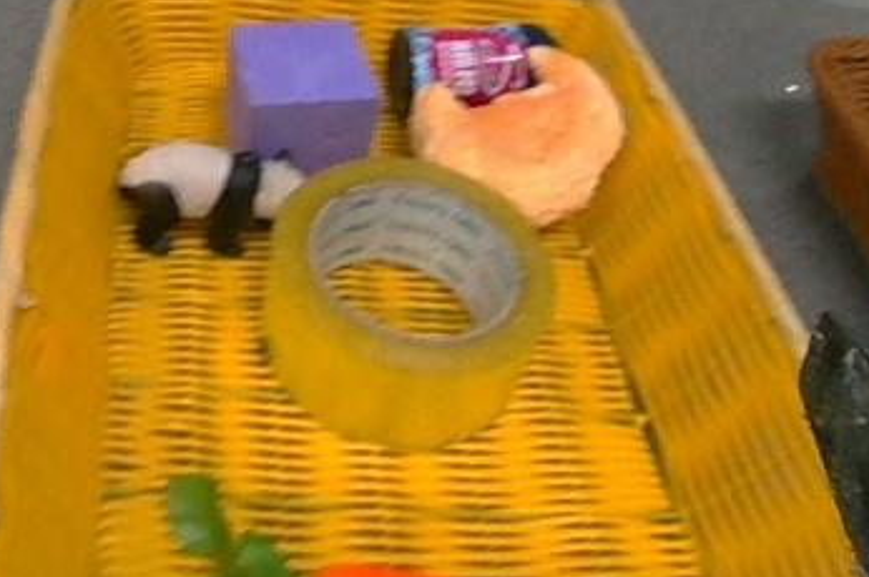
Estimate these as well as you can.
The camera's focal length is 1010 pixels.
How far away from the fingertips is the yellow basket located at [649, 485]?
0.320m.
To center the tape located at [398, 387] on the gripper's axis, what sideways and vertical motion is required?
0.029m right, 0.176m down.
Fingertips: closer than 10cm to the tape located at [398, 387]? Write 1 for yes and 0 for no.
0
